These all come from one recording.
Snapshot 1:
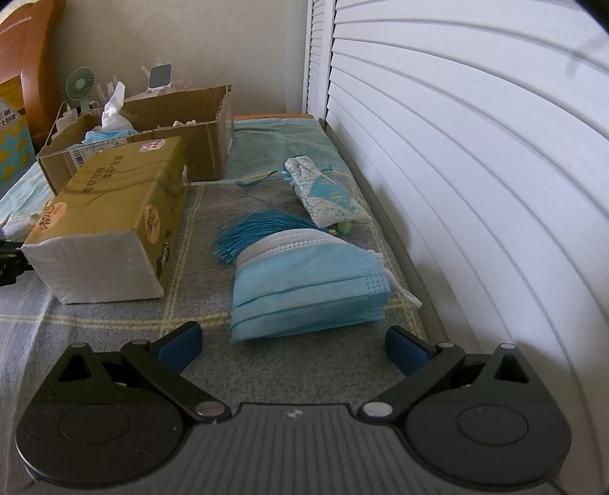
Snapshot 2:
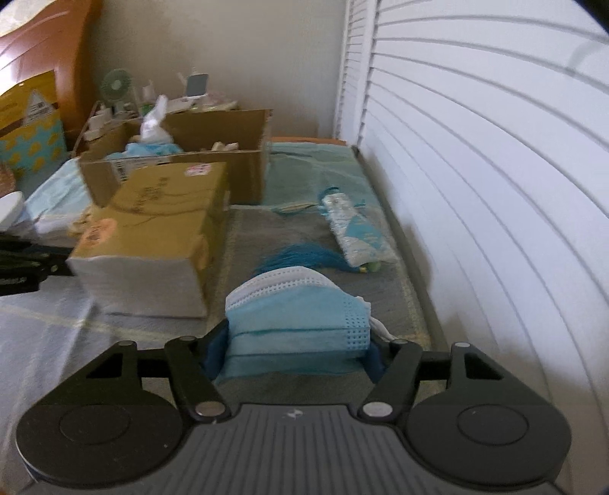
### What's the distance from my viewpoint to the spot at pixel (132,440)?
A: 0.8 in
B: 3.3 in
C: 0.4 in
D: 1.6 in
D

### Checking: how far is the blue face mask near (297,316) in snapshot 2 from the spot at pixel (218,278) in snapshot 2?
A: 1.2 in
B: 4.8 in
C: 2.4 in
B

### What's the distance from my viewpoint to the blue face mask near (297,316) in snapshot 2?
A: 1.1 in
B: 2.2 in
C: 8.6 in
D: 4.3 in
D

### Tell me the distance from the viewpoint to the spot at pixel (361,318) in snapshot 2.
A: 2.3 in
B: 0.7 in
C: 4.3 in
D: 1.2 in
C

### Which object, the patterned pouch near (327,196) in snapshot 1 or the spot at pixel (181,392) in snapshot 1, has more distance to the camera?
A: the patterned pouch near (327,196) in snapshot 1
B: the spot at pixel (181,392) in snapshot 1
A

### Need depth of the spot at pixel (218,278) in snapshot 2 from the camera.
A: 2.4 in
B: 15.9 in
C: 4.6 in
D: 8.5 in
D

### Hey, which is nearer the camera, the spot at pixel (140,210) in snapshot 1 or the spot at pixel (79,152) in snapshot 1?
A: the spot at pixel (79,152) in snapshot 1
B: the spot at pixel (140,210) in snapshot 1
B

